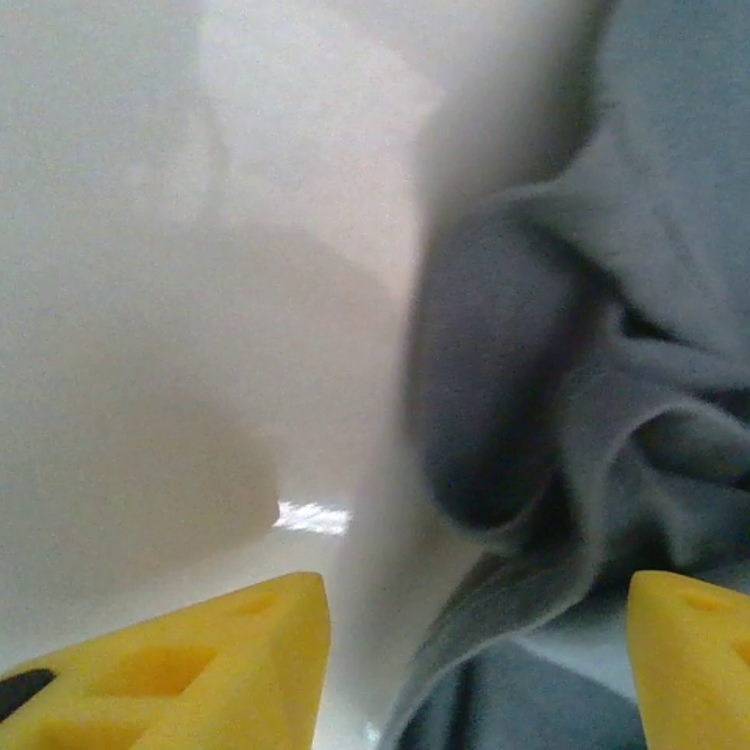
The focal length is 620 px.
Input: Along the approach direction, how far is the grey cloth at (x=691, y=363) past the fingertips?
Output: Around 2.3 cm.
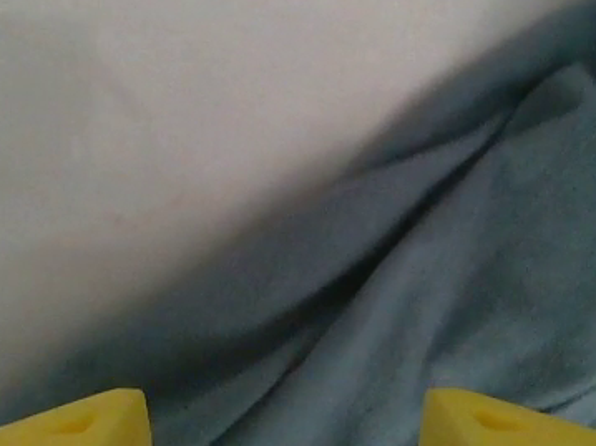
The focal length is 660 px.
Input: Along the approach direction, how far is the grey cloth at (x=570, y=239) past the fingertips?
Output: Around 5.2 cm.
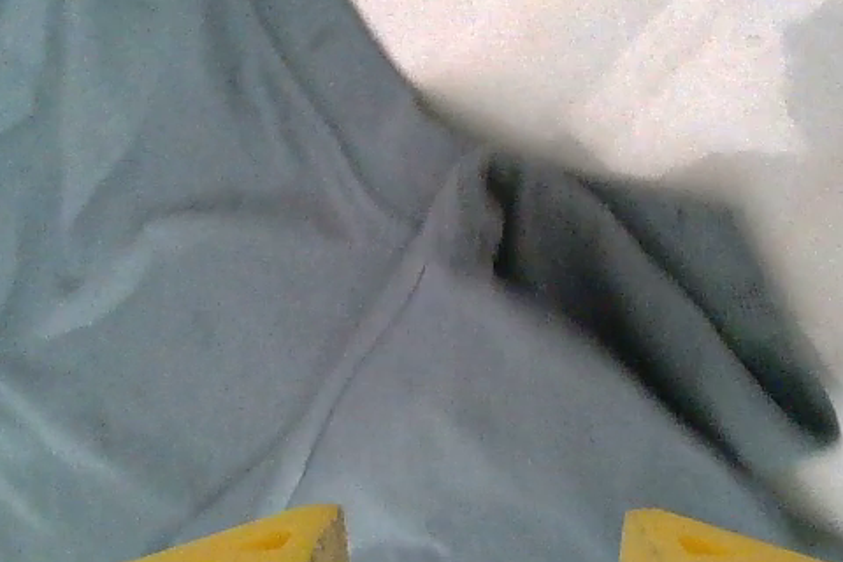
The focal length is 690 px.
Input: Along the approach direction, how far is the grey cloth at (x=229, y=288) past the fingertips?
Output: Around 13.3 cm.
